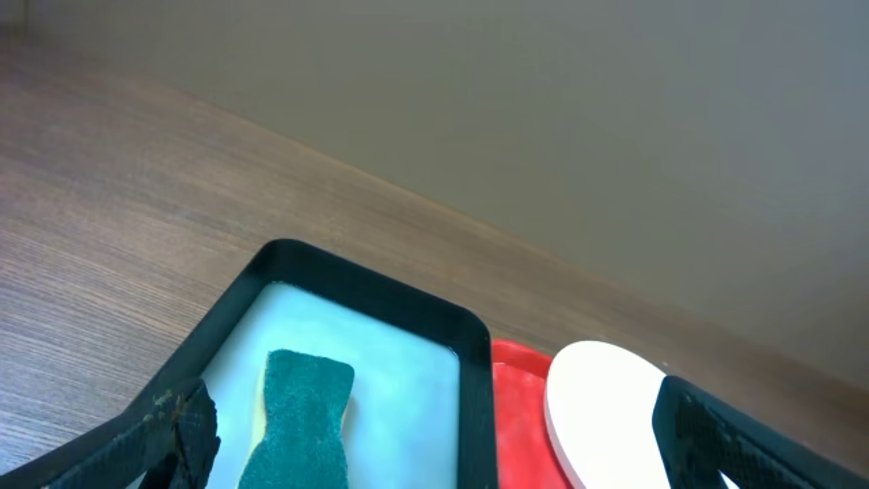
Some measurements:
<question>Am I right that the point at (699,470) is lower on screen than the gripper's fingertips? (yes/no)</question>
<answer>Yes.</answer>
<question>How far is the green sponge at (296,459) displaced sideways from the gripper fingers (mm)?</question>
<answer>Should be 69 mm to the left.</answer>
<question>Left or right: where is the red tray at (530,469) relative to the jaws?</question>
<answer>The answer is right.</answer>
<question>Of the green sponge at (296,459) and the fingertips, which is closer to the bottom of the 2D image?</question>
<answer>The green sponge at (296,459) is nearer the bottom of the 2D image than the fingertips.</answer>
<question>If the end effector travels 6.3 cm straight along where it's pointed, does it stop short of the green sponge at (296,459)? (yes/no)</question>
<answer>Yes.</answer>
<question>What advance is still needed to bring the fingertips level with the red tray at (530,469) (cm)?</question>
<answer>Something like 13.9 cm.</answer>
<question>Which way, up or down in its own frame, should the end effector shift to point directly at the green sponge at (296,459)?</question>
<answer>Move the gripper down.</answer>
